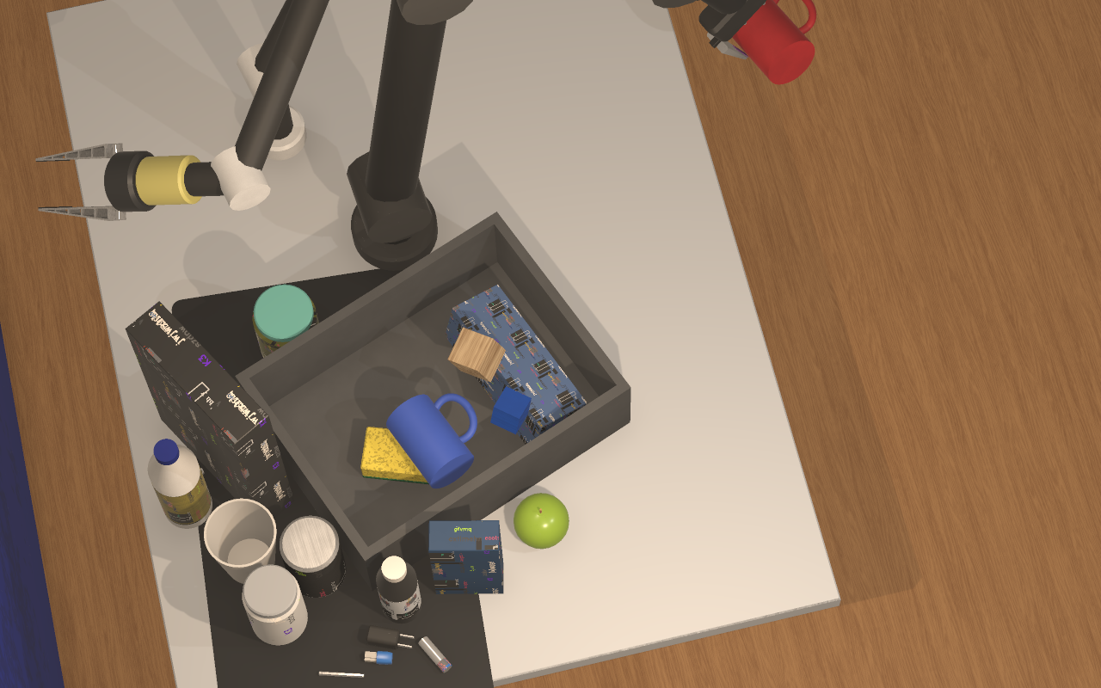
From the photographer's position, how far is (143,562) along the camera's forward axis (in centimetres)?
421.6

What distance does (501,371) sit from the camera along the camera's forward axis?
11.713 feet

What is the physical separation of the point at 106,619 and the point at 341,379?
745 millimetres

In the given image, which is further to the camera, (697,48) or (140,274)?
(697,48)

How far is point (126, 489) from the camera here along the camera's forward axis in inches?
167.79

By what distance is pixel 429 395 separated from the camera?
365.1 cm

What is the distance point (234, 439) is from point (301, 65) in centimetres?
48.6

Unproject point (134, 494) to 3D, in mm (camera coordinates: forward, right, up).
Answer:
(4258, -632, -229)

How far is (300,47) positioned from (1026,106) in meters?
1.49

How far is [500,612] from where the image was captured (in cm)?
353.8

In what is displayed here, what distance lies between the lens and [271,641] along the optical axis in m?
3.51

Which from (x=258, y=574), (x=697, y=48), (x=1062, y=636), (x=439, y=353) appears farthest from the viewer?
(x=697, y=48)

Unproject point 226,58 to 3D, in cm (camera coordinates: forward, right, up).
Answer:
(385.5, -44.5, 39.2)

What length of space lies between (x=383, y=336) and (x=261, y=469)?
328mm

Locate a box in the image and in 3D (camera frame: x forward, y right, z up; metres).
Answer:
(466, 556), at (3.412, -0.102, -0.259)

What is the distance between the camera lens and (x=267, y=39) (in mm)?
3583

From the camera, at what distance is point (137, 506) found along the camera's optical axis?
4.25 metres

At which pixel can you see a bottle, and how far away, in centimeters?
[398,590], 342.9 centimeters

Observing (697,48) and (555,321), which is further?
(697,48)
